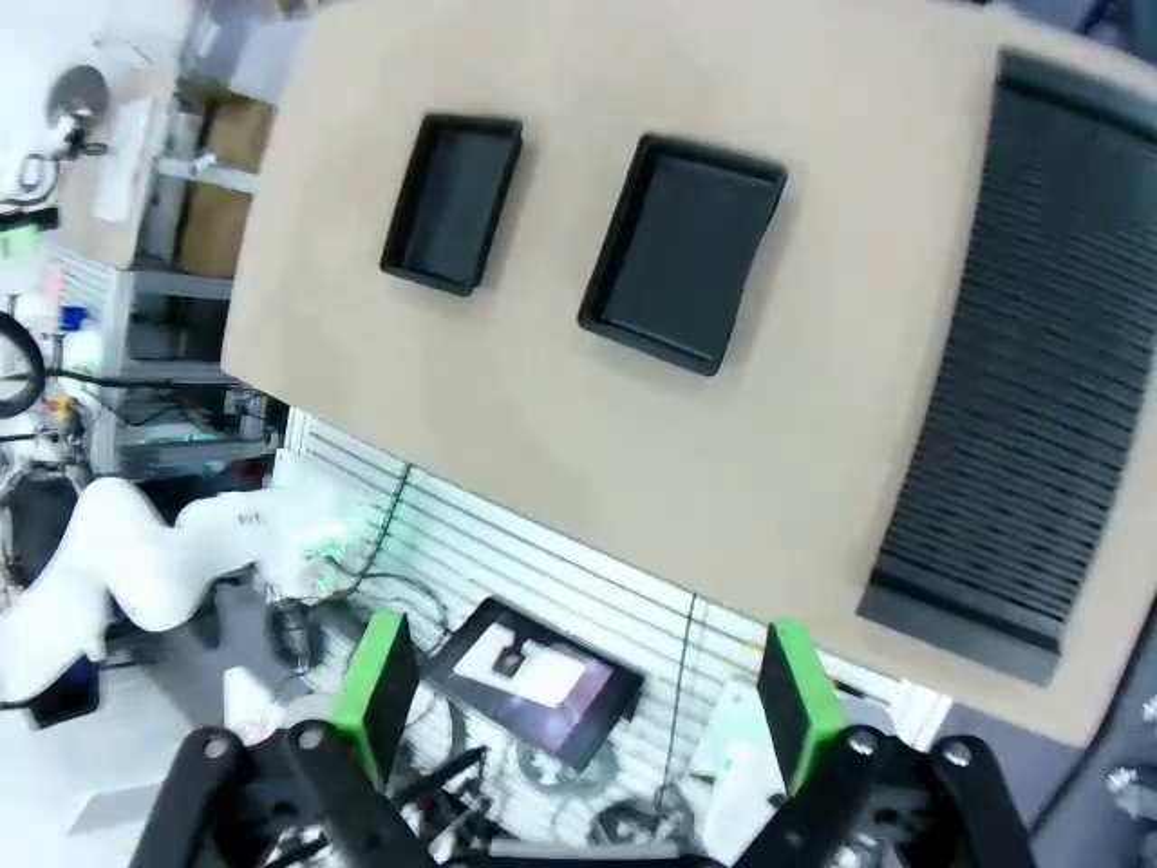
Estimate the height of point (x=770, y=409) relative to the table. It's 0.0 cm up.
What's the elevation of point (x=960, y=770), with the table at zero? Its height is 45.1 cm.
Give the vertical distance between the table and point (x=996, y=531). It's 2.1 cm up.
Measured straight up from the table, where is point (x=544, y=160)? Its height is 0.0 cm.
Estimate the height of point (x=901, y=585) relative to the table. Its height is 3.1 cm.
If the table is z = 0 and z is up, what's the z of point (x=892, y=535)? Its height is 2.2 cm.
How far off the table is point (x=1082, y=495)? Its height is 2.3 cm.
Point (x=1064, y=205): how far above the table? Its height is 2.1 cm.
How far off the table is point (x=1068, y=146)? Its height is 2.2 cm.
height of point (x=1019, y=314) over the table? Its height is 2.1 cm.
